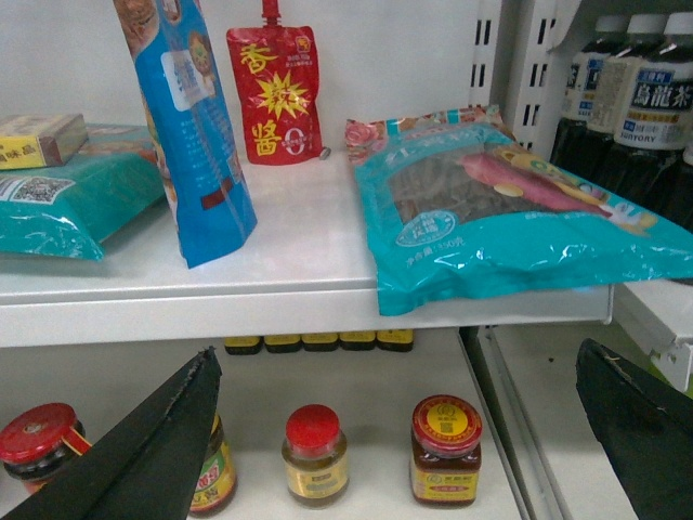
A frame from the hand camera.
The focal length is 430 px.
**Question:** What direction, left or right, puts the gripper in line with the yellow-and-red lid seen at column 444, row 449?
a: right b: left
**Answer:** a

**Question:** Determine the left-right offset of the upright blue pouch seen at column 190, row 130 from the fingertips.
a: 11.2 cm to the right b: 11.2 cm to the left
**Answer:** b

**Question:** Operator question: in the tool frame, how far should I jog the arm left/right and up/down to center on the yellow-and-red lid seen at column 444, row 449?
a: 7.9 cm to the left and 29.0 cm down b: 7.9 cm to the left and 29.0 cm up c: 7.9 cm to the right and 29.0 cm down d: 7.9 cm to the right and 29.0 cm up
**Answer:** c

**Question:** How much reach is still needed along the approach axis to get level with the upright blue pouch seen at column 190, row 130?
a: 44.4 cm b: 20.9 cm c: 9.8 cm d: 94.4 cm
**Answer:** b

